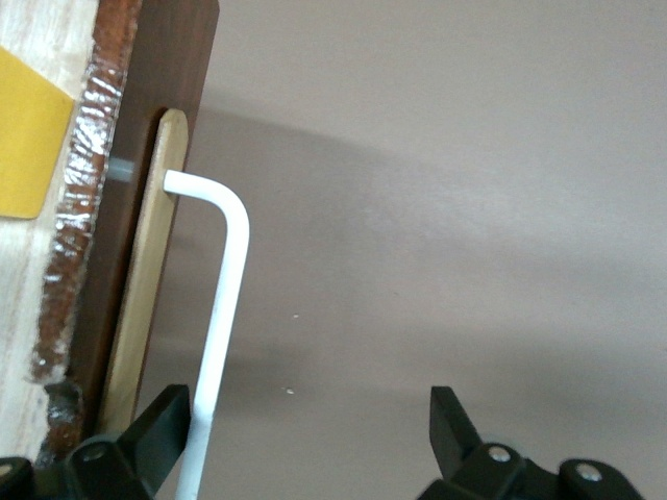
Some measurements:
Give the depth of pixel (364,186) relative to the camera.
A. 29.9 cm
B. 135.6 cm
C. 63.6 cm
D. 288.9 cm
A
Along the viewing direction, how far away is pixel (396,341)?
A. 51.9 cm
B. 30.3 cm
C. 88.7 cm
B
what depth is pixel (109,470) at
A. 9.6 cm
B. 20.2 cm
A
Estimate the distance between the camera and pixel (142,92).
A. 8.6 cm
B. 18.0 cm
C. 5.9 cm
D. 12.4 cm
D
please estimate depth for pixel (620,127)
A. 71.7 cm
B. 14.9 cm
C. 6.8 cm
D. 32.7 cm
D
